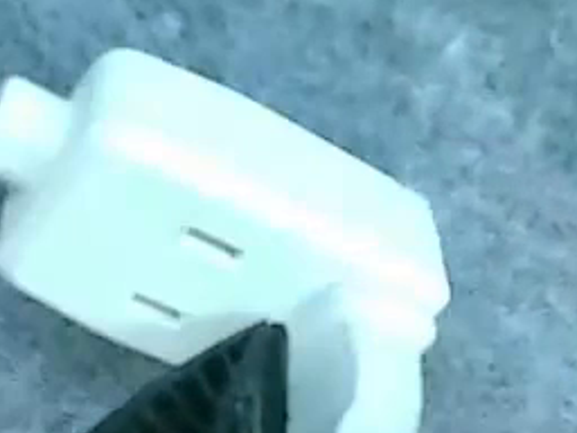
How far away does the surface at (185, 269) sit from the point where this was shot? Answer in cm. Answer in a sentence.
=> The surface at (185, 269) is at a depth of 12.3 cm.
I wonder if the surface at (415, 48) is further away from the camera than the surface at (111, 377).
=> no
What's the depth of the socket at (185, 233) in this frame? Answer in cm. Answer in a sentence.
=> The depth of the socket at (185, 233) is 12.0 cm.
